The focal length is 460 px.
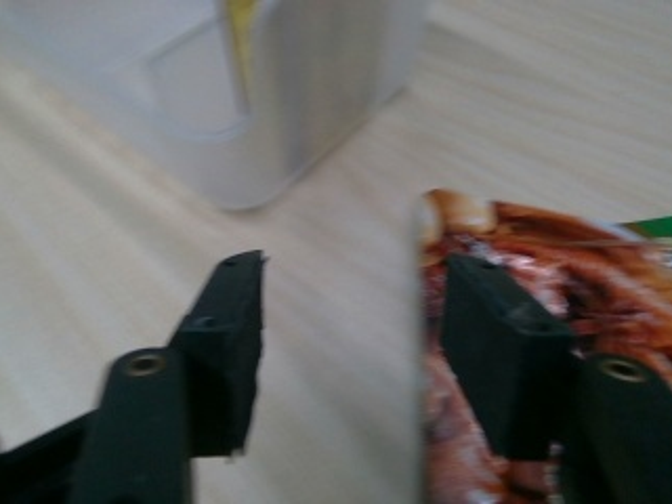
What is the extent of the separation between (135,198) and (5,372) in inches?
3.25

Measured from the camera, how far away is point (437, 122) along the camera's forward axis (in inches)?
8.78

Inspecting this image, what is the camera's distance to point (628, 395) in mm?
63

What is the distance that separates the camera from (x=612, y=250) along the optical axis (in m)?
0.168

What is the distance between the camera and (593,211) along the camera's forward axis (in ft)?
0.639

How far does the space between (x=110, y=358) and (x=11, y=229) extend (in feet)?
0.260

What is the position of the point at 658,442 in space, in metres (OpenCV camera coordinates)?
(0.038, 0.022, 0.055)

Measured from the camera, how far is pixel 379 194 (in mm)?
197

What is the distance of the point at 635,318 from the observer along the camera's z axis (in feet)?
0.502

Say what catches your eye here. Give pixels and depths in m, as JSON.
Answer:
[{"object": "packet", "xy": [601, 261], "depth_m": 0.164}]

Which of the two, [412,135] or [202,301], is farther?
[412,135]

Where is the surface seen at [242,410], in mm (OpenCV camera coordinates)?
(-16, 27, 77)

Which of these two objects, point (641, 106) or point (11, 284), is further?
point (641, 106)

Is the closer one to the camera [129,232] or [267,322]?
[267,322]

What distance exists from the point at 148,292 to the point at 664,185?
219 mm

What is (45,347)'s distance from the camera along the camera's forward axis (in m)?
0.155

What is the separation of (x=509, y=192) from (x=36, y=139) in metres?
0.221

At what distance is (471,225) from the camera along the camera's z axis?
178mm
